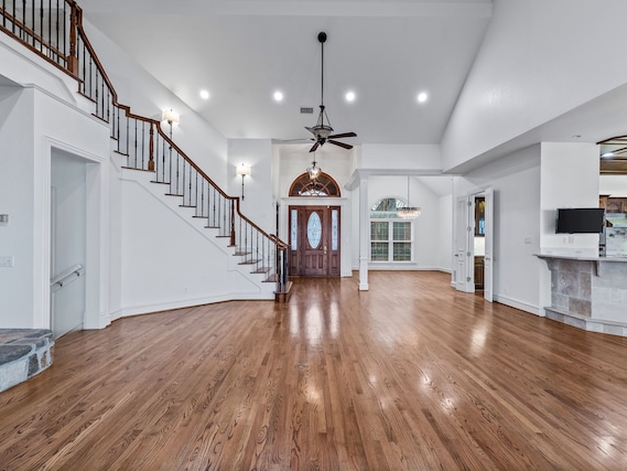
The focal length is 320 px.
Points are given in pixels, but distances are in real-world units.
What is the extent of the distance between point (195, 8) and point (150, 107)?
83.7 inches

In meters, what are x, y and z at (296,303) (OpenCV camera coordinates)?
(-0.32, 1.32, 6.23)

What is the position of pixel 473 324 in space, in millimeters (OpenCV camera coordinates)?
(2387, 1332, 4811)

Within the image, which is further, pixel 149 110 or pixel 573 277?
pixel 149 110

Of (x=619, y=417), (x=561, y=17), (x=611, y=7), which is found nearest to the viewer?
(x=619, y=417)

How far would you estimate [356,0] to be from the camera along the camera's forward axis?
553 centimetres

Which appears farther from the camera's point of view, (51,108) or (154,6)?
(154,6)

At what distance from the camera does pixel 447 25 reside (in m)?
5.63

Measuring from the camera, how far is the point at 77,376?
2.95m

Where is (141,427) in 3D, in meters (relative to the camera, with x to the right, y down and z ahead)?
(-1.15, 1.29, 2.17)

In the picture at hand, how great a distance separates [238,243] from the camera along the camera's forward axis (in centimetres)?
749

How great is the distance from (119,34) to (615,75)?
24.5ft

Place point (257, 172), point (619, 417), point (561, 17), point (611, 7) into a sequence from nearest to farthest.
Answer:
point (619, 417), point (611, 7), point (561, 17), point (257, 172)

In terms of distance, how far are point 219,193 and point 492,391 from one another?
18.6 feet

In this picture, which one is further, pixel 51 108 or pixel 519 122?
pixel 519 122

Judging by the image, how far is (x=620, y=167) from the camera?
7.46 meters

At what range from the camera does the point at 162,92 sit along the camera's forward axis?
22.5ft

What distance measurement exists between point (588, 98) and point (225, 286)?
6036 millimetres

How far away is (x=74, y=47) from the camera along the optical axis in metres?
4.19

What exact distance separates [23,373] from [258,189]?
5981 mm

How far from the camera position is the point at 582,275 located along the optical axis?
4.75 meters

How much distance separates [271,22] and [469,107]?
13.3 ft

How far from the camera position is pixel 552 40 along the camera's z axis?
408 cm
